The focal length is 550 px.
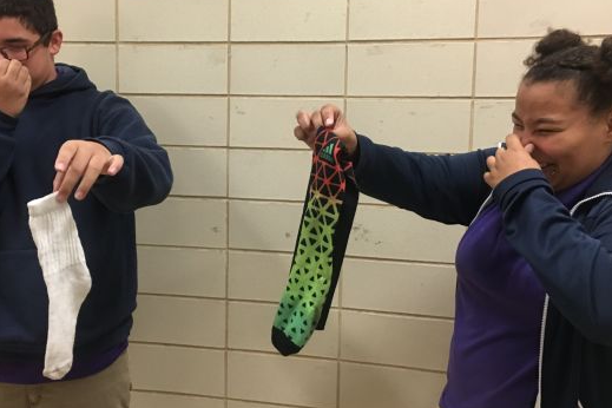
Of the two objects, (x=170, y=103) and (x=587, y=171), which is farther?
(x=170, y=103)

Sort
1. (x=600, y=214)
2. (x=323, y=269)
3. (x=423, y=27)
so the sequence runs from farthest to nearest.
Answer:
(x=423, y=27) → (x=323, y=269) → (x=600, y=214)

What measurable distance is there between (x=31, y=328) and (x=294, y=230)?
28.8 inches

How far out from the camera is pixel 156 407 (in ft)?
5.70

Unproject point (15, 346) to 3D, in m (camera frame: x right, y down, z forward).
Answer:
(-0.58, 0.29, 1.10)

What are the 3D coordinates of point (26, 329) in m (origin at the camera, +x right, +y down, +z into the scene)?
(-0.56, 0.25, 1.10)

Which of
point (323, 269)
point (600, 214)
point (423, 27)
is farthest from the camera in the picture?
point (423, 27)

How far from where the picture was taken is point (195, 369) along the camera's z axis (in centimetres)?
170

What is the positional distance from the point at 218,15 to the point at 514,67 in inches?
32.0

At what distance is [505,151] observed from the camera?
0.90 meters

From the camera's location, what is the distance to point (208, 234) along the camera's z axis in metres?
1.64

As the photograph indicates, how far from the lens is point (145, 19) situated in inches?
62.5

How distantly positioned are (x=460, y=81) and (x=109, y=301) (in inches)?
40.2

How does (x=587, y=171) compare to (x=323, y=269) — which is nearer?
(x=587, y=171)

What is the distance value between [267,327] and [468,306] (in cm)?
75

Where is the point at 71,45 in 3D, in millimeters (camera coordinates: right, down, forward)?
(-695, -469, 1622)

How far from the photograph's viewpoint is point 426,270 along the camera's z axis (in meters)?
1.53

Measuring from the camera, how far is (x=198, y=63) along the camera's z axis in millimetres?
1580

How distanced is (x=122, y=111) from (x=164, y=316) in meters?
0.73

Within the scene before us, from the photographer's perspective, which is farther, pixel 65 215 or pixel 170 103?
pixel 170 103

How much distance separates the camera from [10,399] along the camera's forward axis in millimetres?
1159

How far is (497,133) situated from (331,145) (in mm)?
583

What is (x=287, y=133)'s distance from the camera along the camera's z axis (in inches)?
61.3
